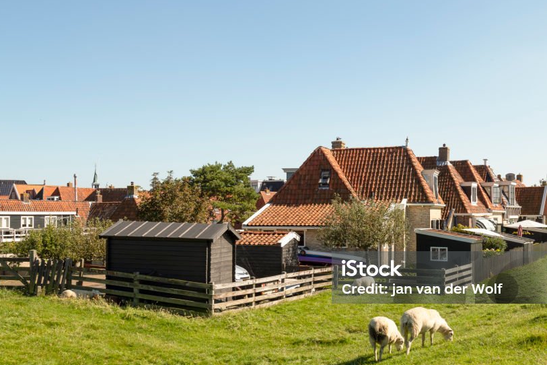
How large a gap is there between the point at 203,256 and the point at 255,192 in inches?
1133

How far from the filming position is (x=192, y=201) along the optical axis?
35426mm

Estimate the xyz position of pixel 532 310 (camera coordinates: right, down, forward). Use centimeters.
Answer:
(796, 394, 1683)

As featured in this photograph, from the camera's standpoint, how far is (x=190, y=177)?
44.6 m

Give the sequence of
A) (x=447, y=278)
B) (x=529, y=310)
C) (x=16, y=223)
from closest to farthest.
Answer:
(x=529, y=310), (x=447, y=278), (x=16, y=223)

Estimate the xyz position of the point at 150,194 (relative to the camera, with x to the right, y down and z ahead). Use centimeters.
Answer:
(-836, 81, 3698)

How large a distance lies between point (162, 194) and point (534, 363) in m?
29.1

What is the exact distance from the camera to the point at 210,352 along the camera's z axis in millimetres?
13868

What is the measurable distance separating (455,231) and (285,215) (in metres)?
11.9

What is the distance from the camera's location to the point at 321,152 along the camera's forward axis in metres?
38.7

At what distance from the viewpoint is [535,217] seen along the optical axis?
60957 mm

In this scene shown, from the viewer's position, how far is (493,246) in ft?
119

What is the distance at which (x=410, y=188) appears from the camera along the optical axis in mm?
36038

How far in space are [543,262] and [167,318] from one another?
27.5 m

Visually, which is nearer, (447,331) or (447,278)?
(447,331)

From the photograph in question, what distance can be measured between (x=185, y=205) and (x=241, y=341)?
66.7 feet

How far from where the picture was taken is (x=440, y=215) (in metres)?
39.1

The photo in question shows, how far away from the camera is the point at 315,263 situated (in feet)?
93.0

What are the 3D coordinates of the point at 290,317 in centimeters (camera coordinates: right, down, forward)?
(58, 465, 1871)

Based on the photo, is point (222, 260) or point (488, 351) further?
point (222, 260)

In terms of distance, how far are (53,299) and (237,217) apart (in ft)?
89.8

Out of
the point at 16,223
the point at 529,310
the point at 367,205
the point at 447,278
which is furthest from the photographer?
the point at 16,223

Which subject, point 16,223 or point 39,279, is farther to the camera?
point 16,223
